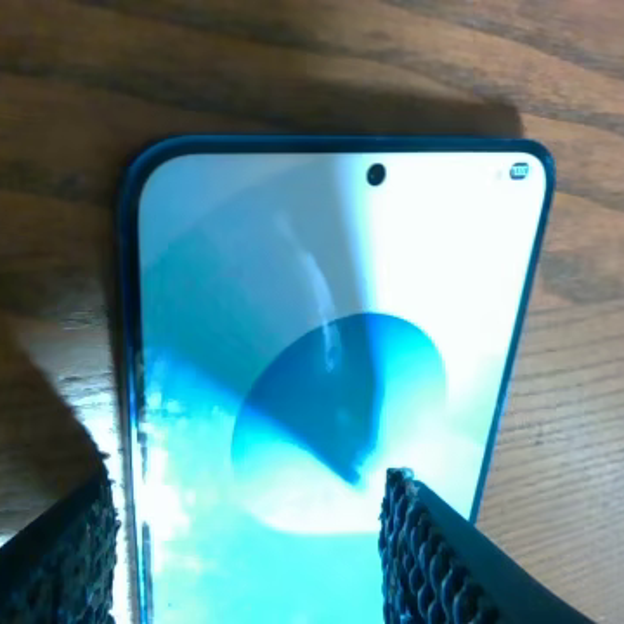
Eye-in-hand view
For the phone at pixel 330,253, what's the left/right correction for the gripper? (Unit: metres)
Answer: right by 0.012 metres
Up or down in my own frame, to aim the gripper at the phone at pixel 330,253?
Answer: up
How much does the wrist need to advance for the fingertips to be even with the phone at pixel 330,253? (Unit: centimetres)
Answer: 1.1 centimetres
